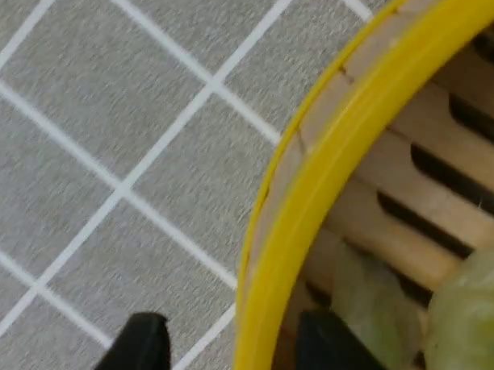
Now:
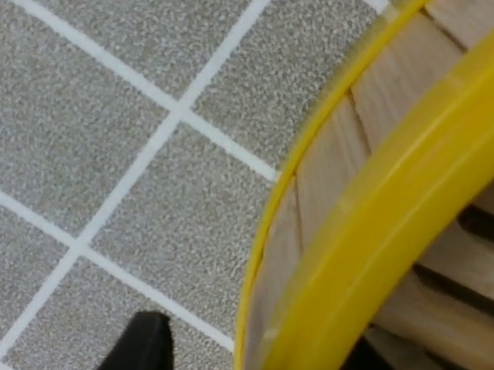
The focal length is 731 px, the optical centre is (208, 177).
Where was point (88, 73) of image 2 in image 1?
[149, 50]
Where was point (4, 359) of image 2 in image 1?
[48, 284]
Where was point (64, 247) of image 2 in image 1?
[110, 189]
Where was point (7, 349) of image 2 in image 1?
[52, 275]
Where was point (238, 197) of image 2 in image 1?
[250, 155]
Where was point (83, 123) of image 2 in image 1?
[140, 88]
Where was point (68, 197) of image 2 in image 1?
[120, 147]
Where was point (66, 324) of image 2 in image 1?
[104, 256]
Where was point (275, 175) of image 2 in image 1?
[278, 139]
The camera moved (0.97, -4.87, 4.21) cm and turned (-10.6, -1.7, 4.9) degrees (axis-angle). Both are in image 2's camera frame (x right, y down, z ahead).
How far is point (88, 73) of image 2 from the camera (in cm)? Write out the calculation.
Same point in image 1: (149, 50)
Lens distortion: small
With the camera's turn undone = (149, 50) rotated by (10.6, 1.7, -4.9) degrees = (151, -90)
Shift in y = -90 - 73 = -163 px
Pixels from centre = -90 - 177 = -267 px
Depth = (focal length * move down - pixels from centre * move ahead) / shift = (731 * (-4.87) - (-267) * 4.21) / (-163) = (-3559.97 - (-1124.07)) / (-163) = -2435.9 / (-163) = 14.9 cm
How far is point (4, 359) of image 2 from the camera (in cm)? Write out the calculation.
Same point in image 1: (48, 284)
Lens distortion: small
With the camera's turn undone = (48, 284) rotated by (10.6, 1.7, -4.9) degrees = (76, 160)
Shift in y = 160 - 359 = -199 px
Pixels from centre = 160 - 177 = -17 px
Depth = (focal length * move down - pixels from centre * move ahead) / shift = (731 * (-4.87) - (-17) * 4.21) / (-199) = (-3559.97 - (-71.57)) / (-199) = -3488.4 / (-199) = 17.5 cm
